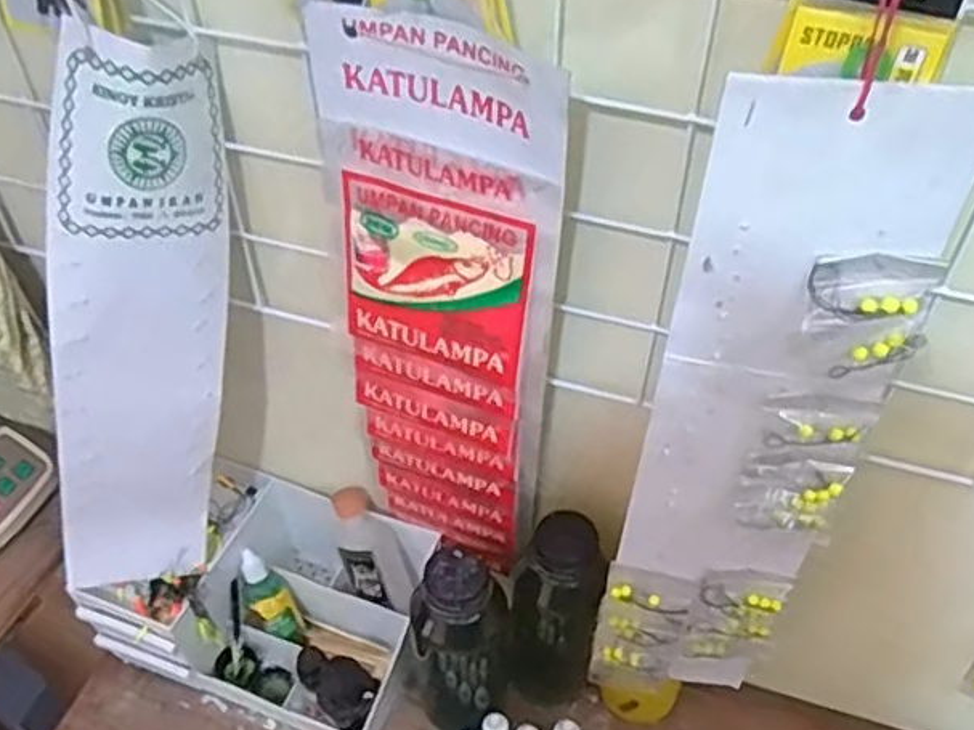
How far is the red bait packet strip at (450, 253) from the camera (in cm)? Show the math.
Opposite edges: (432, 18), (432, 530)
Real size ≈ 28.0 cm
Size in the image = 530 − 18 = 512 px
Focal length ≈ 940 px
Depth = focal length × real size / size in the image = 940 × 28.0 / 512 = 51.4 cm
